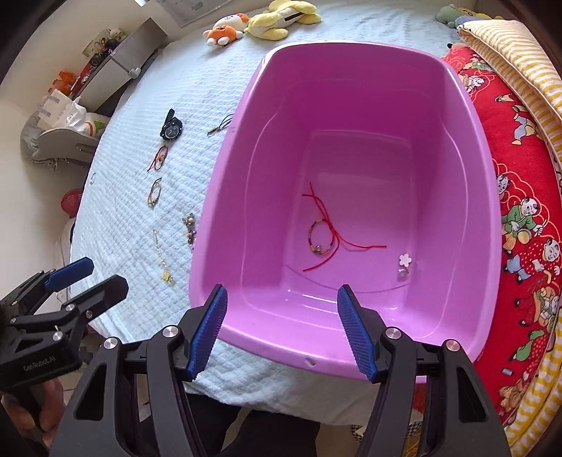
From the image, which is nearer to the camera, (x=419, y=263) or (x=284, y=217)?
(x=419, y=263)

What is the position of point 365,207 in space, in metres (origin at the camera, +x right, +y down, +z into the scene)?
(0.131, -0.052, 0.323)

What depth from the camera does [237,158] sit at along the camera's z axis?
198 millimetres

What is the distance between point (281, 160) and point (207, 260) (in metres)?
0.186

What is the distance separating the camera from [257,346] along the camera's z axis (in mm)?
145

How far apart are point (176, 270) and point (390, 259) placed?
1.311 feet

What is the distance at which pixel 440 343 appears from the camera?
0.139 metres

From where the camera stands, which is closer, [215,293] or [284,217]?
[215,293]

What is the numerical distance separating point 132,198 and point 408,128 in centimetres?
68.0

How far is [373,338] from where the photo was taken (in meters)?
0.075

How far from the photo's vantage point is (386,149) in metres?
0.327

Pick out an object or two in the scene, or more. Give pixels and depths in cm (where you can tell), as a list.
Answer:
- pink tub [224,211]: 19.2 cm
- red-string bracelet [321,239]

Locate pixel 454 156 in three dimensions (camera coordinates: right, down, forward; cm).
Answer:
(19.6, -9.5, 17.4)

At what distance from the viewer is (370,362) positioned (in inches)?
2.61

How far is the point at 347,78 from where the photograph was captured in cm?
23.7

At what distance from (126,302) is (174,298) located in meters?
0.197

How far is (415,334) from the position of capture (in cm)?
17.7

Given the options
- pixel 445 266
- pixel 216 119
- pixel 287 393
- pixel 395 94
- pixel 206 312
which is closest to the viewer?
pixel 206 312
